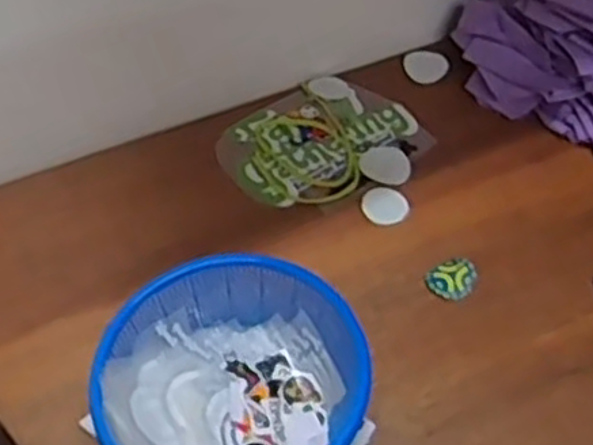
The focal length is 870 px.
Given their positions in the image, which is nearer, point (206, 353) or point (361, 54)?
point (206, 353)

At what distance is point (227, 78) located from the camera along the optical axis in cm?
115.6

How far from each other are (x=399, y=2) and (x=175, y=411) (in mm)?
631

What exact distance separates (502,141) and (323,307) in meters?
0.41

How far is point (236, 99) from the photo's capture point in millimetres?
1180

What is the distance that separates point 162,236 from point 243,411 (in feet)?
0.87

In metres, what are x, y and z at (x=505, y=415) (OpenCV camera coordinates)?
(0.212, 0.193, 0.880)

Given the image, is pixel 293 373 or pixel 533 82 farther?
pixel 533 82

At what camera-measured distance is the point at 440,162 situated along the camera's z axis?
3.560 ft

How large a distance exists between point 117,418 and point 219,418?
10.1 centimetres

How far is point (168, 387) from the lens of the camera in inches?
32.78

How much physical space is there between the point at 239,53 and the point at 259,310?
39.9cm

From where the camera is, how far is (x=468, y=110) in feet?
3.72

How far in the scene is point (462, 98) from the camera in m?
1.14

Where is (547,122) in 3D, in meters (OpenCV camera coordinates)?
(0.327, -0.130, 1.099)

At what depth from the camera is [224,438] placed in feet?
2.67

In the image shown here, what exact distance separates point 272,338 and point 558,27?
0.50 meters

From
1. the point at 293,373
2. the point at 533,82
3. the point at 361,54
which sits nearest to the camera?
the point at 293,373

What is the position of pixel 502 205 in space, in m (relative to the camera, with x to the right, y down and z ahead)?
(0.250, -0.021, 1.033)

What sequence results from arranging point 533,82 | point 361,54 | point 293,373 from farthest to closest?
1. point 361,54
2. point 533,82
3. point 293,373

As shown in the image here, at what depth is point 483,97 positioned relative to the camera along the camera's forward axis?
111.5cm

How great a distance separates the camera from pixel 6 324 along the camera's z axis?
0.95m
